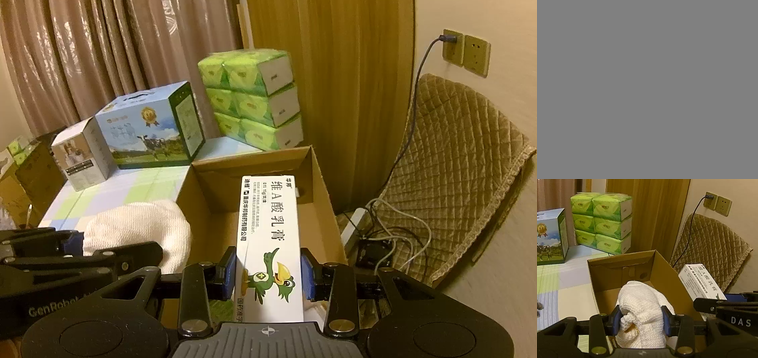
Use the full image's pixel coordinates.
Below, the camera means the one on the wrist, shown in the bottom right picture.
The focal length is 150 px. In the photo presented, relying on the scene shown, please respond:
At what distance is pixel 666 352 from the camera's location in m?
0.059

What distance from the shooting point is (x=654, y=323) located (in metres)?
0.116

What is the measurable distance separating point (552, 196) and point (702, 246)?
1304 millimetres

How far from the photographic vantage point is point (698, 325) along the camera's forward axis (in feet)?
0.299

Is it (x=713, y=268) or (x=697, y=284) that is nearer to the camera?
(x=697, y=284)

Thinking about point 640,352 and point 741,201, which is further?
point 741,201

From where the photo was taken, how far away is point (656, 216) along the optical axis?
79.4cm

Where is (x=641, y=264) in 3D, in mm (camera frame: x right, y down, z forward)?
(-17, -13, 455)

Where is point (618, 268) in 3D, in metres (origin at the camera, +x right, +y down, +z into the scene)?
(-0.085, 0.000, 0.424)

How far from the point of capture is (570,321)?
83 millimetres

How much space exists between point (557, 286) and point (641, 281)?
0.298 metres

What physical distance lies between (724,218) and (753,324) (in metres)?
0.701

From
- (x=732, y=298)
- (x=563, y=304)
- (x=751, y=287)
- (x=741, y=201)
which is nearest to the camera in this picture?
(x=732, y=298)

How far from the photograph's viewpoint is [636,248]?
2.778 ft

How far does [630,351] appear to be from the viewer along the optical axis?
0.059m

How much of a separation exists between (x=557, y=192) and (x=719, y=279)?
1455 mm

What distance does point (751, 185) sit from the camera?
463 mm

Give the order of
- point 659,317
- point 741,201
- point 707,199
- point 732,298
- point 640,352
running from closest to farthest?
point 640,352, point 659,317, point 732,298, point 741,201, point 707,199

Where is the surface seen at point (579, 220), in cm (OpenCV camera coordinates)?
(-30.0, -21.6, 57.6)

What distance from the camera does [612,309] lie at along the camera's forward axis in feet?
1.332

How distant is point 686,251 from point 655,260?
1.432ft

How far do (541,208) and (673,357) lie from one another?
1459mm
